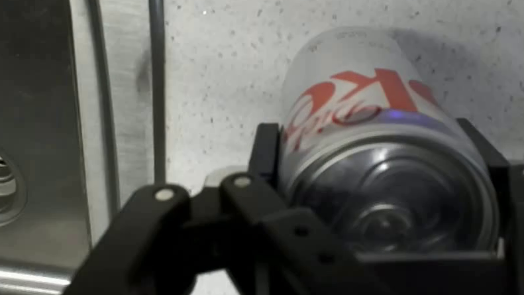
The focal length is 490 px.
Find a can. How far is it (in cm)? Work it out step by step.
Pixel: (384, 166)
Edge pixels: (281, 140), (470, 140)
Apparent size = 470 − 281 = 189 px
True size ≈ 5.2 cm
Distance = focal length × true size / apparent size = 490 × 5.2 / 189 = 13.5 cm
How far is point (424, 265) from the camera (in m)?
0.096
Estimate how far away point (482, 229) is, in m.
0.129
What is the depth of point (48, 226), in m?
0.505
